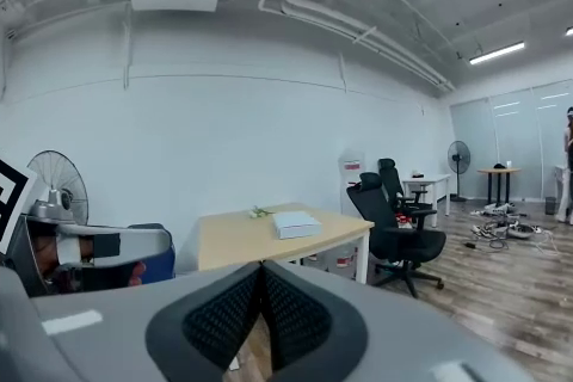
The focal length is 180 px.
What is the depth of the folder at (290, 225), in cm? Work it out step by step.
True size ≈ 24.7 cm
Edge pixels: (274, 227), (318, 222)
Size in pixels = √((318 - 274)² + (227 - 222)²) = 44 px
Depth = focal length × true size / size in pixels = 180 × 24.7 / 44 = 101.0 cm
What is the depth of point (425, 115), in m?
3.09
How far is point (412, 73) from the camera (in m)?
3.06
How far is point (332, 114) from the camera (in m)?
2.14
